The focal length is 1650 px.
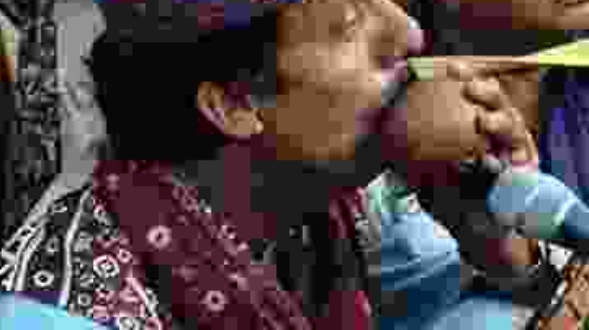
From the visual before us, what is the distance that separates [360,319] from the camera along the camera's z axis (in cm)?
229

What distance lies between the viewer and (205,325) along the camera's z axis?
2026 mm

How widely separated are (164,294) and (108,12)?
0.37m

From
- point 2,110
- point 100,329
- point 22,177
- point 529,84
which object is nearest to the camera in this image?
point 100,329

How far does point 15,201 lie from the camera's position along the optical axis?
168 inches

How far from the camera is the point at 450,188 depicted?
7.17 ft

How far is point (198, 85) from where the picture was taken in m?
2.14

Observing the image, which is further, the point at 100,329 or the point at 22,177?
the point at 22,177

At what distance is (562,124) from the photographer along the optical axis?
3.18 m

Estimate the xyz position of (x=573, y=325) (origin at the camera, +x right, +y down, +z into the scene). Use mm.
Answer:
(360, 208, 2124)

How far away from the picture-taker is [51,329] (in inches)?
75.6

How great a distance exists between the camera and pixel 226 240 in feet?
6.85

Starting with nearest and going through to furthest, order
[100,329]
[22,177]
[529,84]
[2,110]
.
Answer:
[100,329]
[529,84]
[22,177]
[2,110]

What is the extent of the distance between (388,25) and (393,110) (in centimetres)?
14

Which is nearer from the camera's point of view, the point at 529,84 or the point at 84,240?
the point at 84,240

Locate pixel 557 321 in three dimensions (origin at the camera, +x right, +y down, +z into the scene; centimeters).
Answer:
(34, 20, 212)

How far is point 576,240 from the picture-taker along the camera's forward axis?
175 cm

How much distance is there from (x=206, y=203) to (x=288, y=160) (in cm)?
12

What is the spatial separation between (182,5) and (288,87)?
0.18m

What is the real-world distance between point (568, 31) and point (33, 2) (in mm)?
1356

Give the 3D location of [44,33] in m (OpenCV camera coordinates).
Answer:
(-0.57, -0.30, 3.80)

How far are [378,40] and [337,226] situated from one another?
34 centimetres

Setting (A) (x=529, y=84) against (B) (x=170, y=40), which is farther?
(A) (x=529, y=84)
